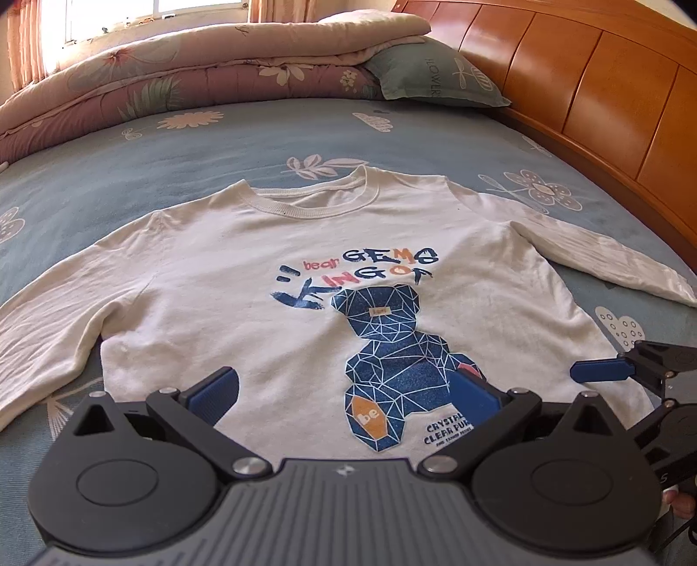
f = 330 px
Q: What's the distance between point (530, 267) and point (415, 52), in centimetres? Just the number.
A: 77.9
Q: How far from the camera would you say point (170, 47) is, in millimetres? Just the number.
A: 535
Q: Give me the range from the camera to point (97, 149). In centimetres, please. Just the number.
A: 45.6
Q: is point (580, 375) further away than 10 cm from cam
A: yes
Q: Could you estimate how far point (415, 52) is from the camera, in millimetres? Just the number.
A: 720
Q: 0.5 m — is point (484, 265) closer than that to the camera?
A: yes
